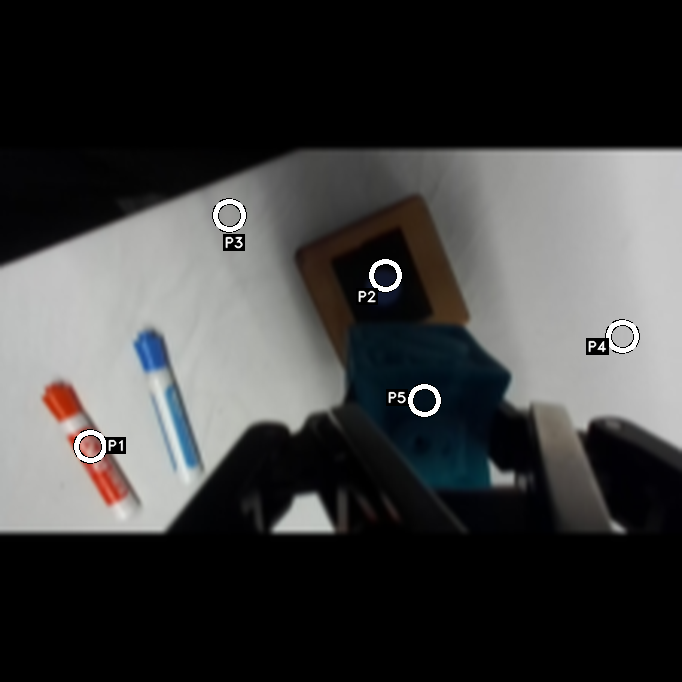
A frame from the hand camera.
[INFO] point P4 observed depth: 27.0 cm
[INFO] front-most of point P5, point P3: point P5
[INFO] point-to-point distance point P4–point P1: 41.5 cm
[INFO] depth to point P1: 29.2 cm
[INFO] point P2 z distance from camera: 23.3 cm
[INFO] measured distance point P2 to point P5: 12.2 cm
